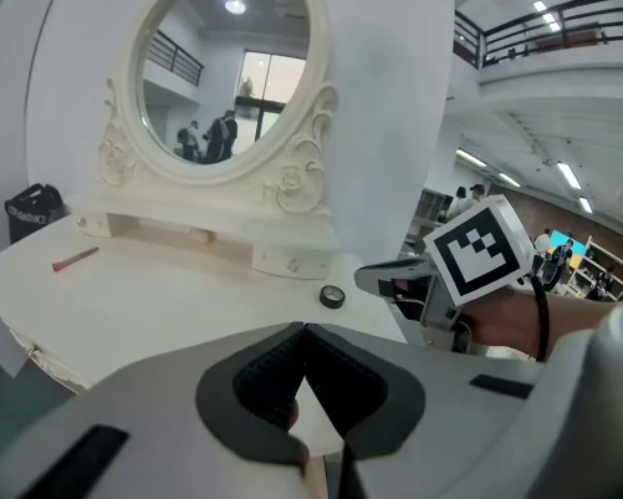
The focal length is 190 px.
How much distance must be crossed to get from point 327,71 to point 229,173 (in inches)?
12.71

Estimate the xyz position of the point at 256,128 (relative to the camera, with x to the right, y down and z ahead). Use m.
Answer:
(-0.128, -0.284, 0.378)

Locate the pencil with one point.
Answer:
(75, 258)

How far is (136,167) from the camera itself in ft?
1.158

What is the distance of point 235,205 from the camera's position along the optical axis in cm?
43.5

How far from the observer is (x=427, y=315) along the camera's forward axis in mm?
154

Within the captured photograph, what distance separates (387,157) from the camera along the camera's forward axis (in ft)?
1.442

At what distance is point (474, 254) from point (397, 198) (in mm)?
437

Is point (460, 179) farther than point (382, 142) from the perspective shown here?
Yes

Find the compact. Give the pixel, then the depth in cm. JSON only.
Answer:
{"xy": [333, 295], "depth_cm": 36.3}

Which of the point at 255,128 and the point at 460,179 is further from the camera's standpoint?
the point at 460,179

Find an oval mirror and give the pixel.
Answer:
[228,72]

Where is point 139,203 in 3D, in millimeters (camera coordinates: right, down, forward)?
(-422, -106, 350)

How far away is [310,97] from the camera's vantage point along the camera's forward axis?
32.9 centimetres

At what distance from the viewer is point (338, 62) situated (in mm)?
300

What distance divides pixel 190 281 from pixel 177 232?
8.69 inches

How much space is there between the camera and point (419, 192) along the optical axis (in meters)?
0.517

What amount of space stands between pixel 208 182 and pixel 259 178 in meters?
0.126

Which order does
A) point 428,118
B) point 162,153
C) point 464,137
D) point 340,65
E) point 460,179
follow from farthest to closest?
point 460,179
point 464,137
point 428,118
point 162,153
point 340,65

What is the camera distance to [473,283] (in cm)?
11.8
